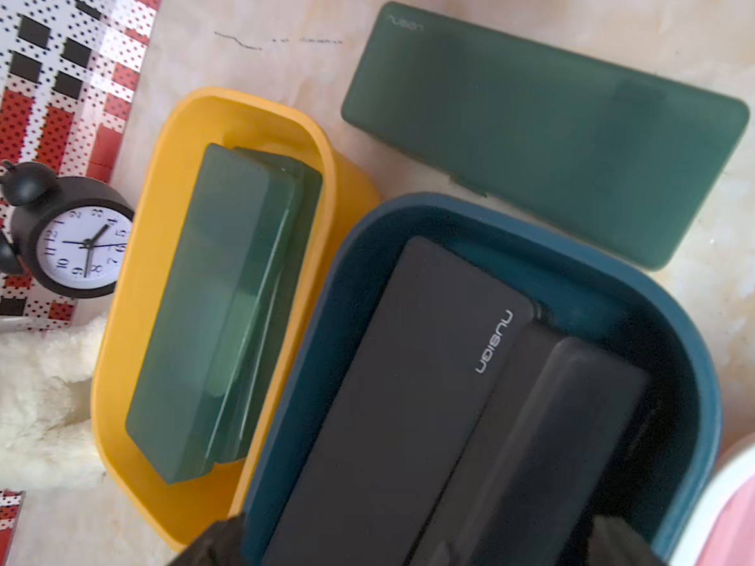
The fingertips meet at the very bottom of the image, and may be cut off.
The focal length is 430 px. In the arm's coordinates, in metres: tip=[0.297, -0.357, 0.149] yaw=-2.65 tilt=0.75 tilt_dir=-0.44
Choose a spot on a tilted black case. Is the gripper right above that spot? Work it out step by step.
Tilted black case: at (523, 486)
Going straight down, the gripper lands at: (510, 465)
Error right in the picture ≈ 0.004 m
Error up in the picture ≈ -0.008 m
Picture right, in the arm's axes = (cos(yaw), sin(yaw)) = (cos(-2.65), sin(-2.65)) = (-0.882, -0.472)
Picture up, in the arm's axes = (-sin(yaw), cos(yaw)) = (0.472, -0.882)
Move = error right × picture right + error up × picture up = 0.004 × (-0.882, -0.472) + (-0.008) × (0.472, -0.882) = (-0.007, 0.005) m
New position = tip + move = (0.297, -0.357) + (-0.007, 0.005) = (0.290, -0.352) m
Distance to move = √((-0.007)² + 0.005²) = 0.009 m
Lined up (within 0.02 m)? 0.009 < 0.02, so yes
